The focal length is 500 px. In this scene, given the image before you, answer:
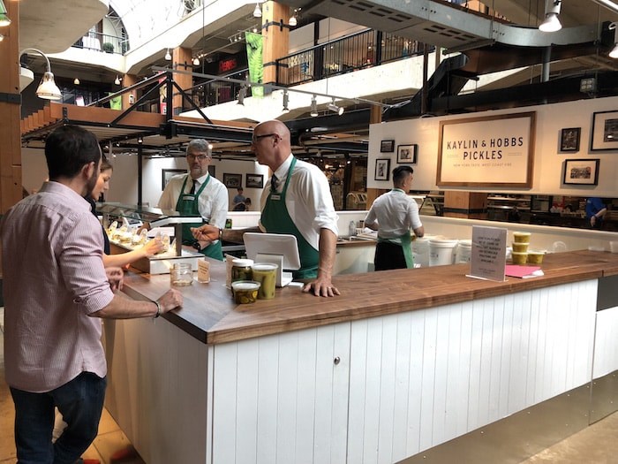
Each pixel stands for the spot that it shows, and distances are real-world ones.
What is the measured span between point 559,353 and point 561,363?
0.29 feet

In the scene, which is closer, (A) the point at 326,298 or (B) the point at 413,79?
(A) the point at 326,298

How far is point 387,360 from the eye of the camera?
2.21m

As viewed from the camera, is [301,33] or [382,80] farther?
[301,33]

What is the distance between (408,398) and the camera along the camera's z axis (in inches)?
91.1

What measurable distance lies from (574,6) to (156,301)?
6462 millimetres

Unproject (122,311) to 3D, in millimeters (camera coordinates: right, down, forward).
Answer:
(-613, 261, 1652)

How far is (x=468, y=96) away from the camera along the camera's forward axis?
18.6 feet

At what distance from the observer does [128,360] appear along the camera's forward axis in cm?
259

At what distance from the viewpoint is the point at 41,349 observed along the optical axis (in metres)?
1.68

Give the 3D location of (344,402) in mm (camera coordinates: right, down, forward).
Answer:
(149, 709, 2096)

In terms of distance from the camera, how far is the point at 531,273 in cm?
286

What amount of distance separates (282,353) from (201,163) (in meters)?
2.43

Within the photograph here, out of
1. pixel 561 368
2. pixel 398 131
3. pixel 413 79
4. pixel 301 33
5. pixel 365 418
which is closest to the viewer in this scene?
pixel 365 418

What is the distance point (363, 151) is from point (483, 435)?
31.7 ft

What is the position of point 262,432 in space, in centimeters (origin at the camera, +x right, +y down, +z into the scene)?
(-17, 75, 188)

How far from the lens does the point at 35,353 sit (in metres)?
1.68

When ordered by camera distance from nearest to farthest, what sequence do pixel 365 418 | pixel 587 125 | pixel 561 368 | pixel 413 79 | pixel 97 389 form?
1. pixel 97 389
2. pixel 365 418
3. pixel 561 368
4. pixel 587 125
5. pixel 413 79

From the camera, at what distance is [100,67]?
1836cm

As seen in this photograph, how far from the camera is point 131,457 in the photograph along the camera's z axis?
2510 millimetres

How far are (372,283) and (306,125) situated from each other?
6855mm

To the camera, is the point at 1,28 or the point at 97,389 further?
the point at 1,28

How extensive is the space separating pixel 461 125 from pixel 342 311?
4.05 metres
